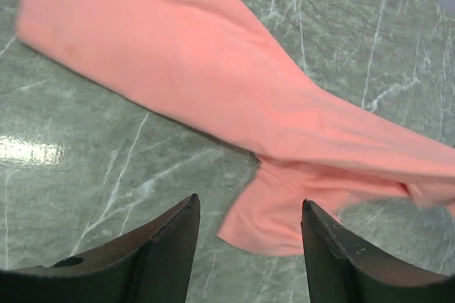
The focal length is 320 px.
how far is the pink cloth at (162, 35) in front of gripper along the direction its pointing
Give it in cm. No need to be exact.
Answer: approximately 23 cm
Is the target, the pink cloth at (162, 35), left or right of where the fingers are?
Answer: left
